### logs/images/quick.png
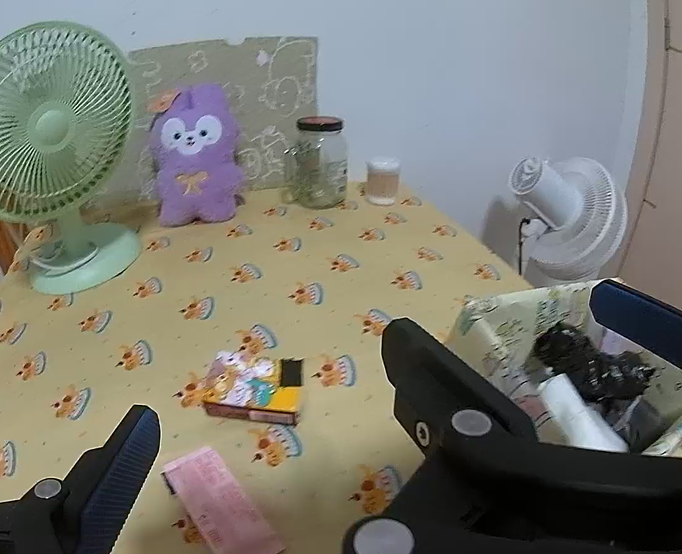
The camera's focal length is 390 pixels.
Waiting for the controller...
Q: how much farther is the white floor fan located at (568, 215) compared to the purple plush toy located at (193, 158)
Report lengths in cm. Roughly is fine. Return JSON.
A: {"answer_cm": 21}
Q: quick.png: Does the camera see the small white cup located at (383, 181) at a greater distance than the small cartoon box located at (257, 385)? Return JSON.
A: {"answer": true}
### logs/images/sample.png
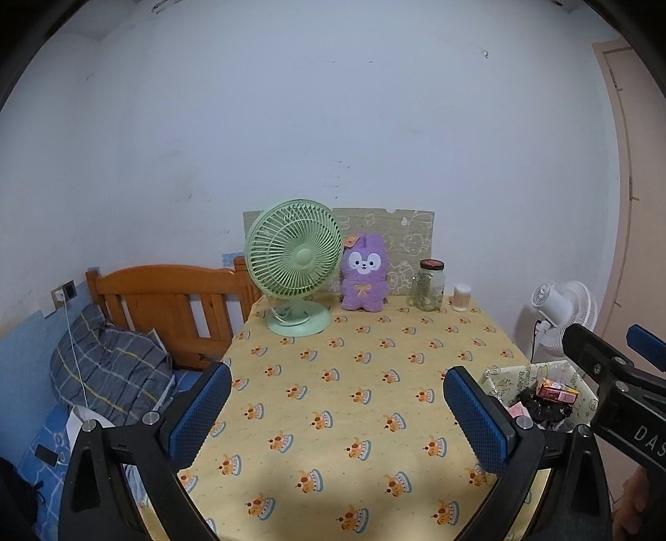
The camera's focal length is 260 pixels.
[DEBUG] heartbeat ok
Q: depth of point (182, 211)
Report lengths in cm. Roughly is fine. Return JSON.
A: {"answer_cm": 74}
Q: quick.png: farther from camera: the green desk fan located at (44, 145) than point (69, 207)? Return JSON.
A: {"answer": false}
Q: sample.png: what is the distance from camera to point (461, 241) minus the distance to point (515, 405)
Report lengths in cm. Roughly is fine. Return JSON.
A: {"answer_cm": 47}
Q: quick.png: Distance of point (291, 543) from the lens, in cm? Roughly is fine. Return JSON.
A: {"answer_cm": 19}
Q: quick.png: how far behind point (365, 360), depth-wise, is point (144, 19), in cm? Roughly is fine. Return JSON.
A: {"answer_cm": 12}
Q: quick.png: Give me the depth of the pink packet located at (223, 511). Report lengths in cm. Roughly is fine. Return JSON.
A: {"answer_cm": 20}
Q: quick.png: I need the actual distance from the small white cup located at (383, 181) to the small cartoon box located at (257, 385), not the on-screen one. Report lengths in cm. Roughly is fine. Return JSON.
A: {"answer_cm": 45}
